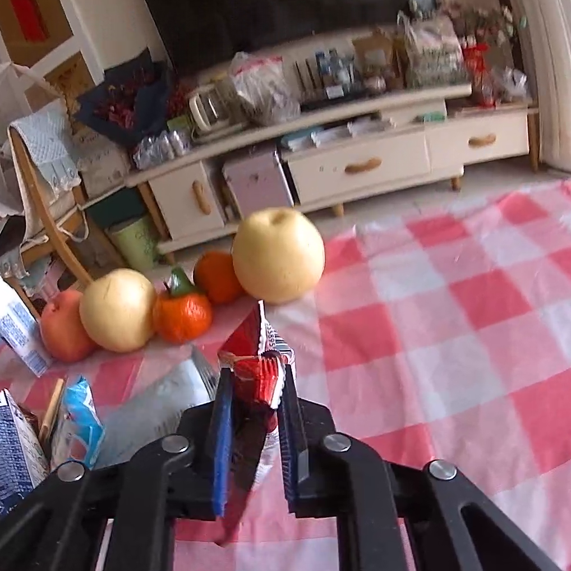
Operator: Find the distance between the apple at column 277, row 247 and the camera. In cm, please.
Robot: 26.8 cm
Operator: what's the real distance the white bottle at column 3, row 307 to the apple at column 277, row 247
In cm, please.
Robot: 29.7 cm
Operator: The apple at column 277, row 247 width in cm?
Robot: 7.7 cm
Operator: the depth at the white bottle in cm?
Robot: 30.0 cm
